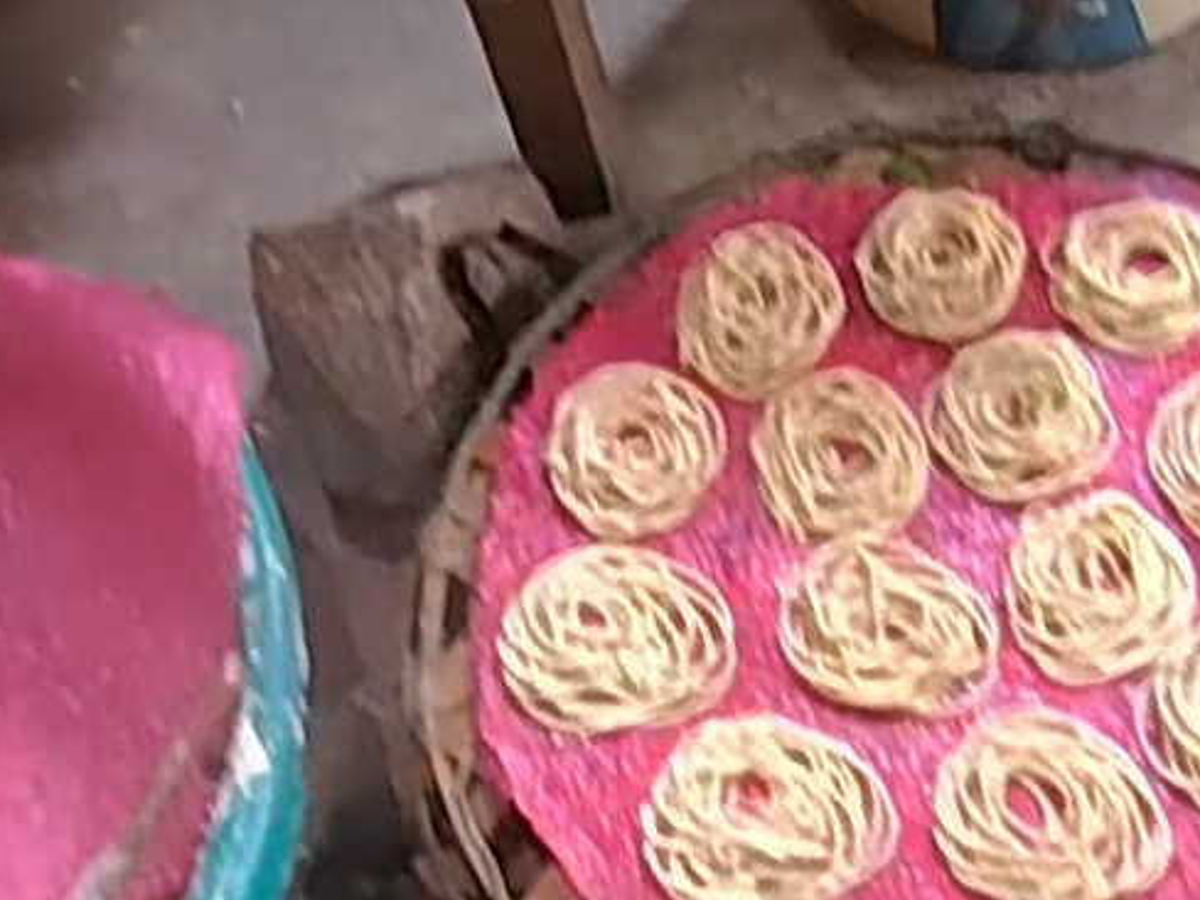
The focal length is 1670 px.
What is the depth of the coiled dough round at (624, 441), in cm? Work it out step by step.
Edges: (544, 452), (726, 452)
True span ≈ 7.2 cm
Span in the image = 726 - 544 = 182 px
Distance from the camera = focal length × true span / span in the image = 1670 × 7.2 / 182 = 66.1 cm
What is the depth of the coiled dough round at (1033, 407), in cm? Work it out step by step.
Edges: (927, 421), (1114, 423)
True span ≈ 7.3 cm
Span in the image = √((1114 - 927)² + (423 - 421)²) = 187 px
Distance from the camera = focal length × true span / span in the image = 1670 × 7.3 / 187 = 65.2 cm
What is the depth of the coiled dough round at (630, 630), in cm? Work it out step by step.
Edges: (494, 644), (736, 644)
True span ≈ 8.7 cm
Span in the image = 736 - 494 = 242 px
Distance from the camera = focal length × true span / span in the image = 1670 × 8.7 / 242 = 60.0 cm
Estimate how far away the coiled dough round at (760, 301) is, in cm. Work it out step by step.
Edges: (760, 221), (760, 401)
True span ≈ 7.4 cm
Span in the image = 401 - 221 = 180 px
Distance from the camera = focal length × true span / span in the image = 1670 × 7.4 / 180 = 68.7 cm
